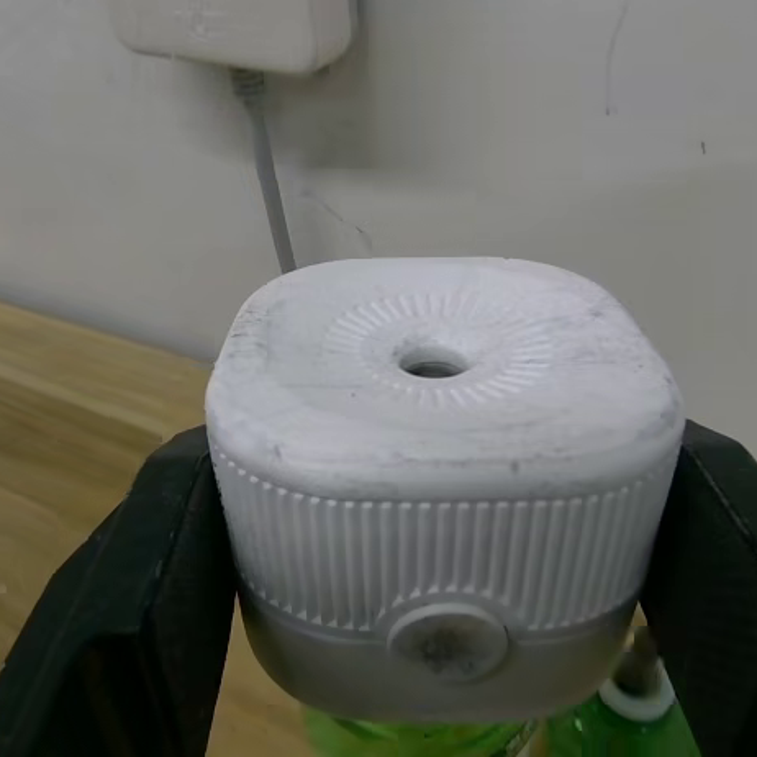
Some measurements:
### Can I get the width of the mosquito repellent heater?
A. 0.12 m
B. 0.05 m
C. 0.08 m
B. 0.05 m

